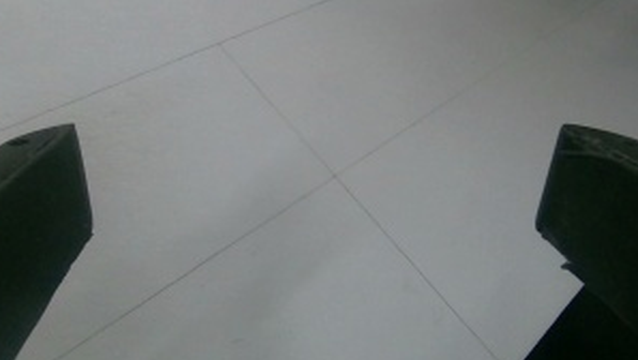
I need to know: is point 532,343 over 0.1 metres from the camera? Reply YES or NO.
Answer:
YES
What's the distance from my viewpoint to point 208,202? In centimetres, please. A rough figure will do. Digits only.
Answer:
19
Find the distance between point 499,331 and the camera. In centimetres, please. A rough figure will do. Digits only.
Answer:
20
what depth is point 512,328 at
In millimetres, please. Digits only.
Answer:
200
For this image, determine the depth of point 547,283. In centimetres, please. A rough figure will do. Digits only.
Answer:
22
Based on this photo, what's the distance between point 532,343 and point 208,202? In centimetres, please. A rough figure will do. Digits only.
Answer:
15
